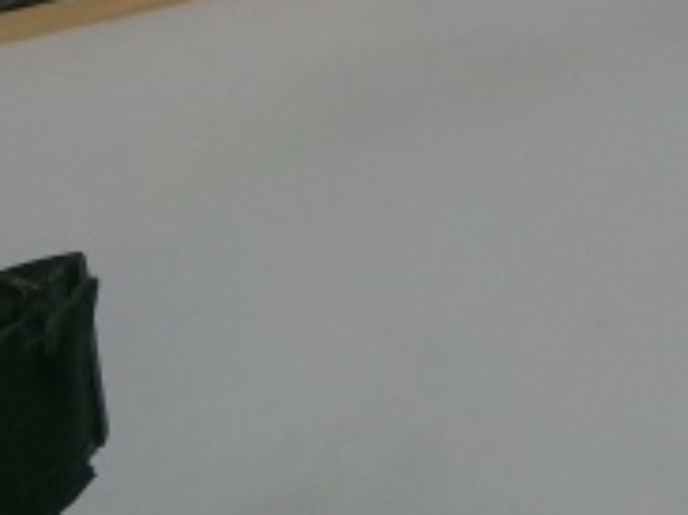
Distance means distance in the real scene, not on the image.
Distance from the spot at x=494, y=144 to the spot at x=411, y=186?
1.5 in

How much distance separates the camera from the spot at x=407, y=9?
15.3 in

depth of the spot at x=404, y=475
7.4 in

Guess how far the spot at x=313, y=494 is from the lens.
7.3 in

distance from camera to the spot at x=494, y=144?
11.4 in

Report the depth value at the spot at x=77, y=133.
12.8 in

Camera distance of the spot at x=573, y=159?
11.0 in

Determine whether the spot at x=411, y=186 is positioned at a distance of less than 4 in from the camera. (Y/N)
N

